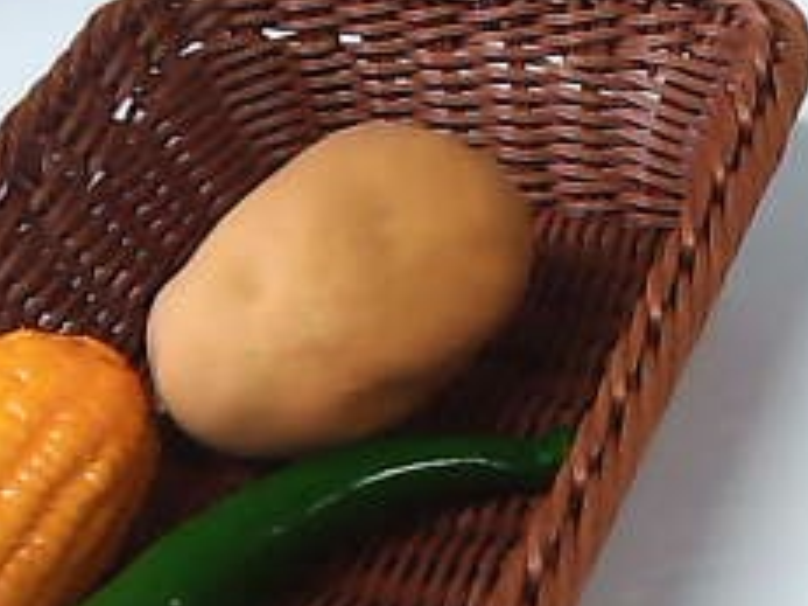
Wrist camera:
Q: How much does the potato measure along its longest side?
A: Probably 8.8 cm.
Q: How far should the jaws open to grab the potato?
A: 5.7 cm, roughly.
